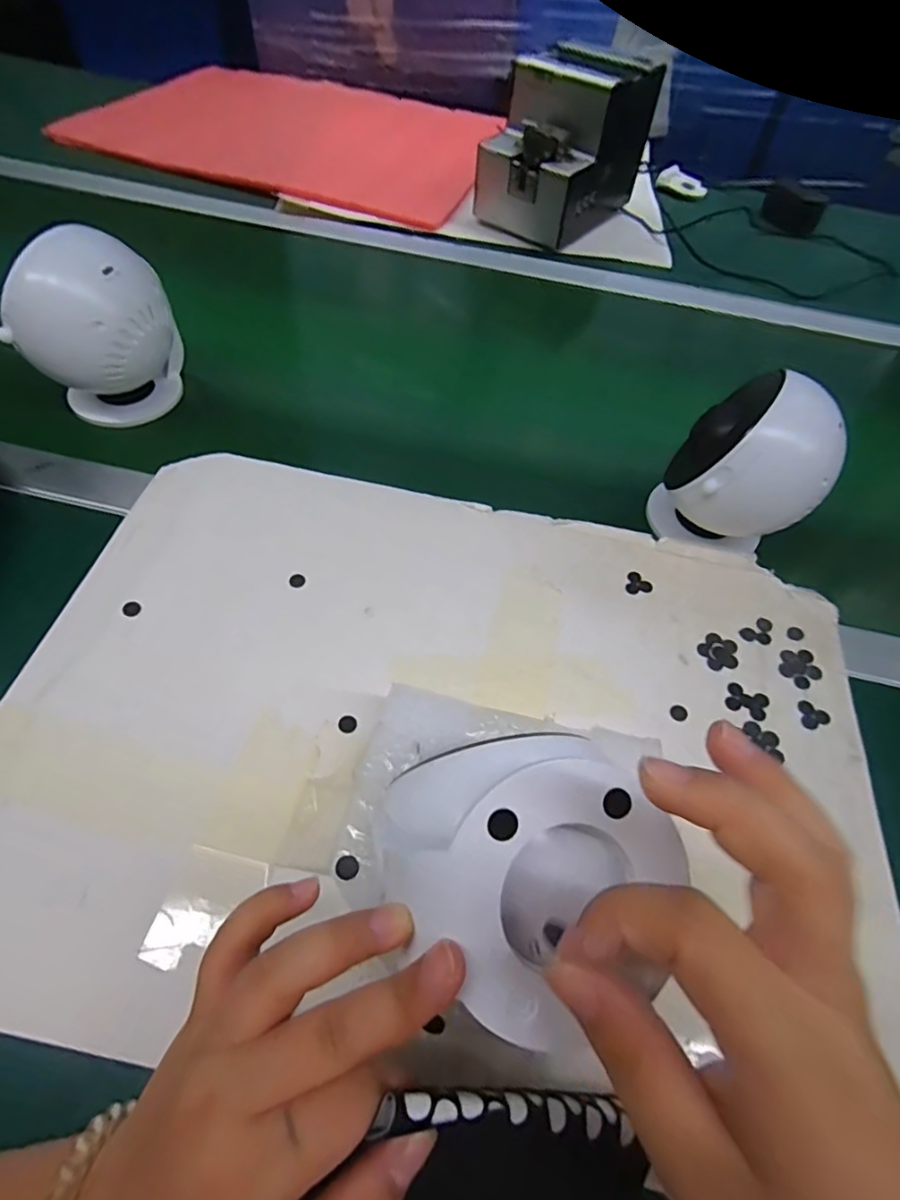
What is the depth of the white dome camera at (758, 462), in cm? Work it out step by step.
Edges: (654, 535), (838, 404)
Actual size ≈ 15.4 cm
Size in pixels = sqrt((838 - 654)^2 + (535 - 404)^2) = 226 px
Focal length ≈ 560 px
Depth = focal length * actual size / size in pixels = 560 * 15.4 / 226 = 38.2 cm
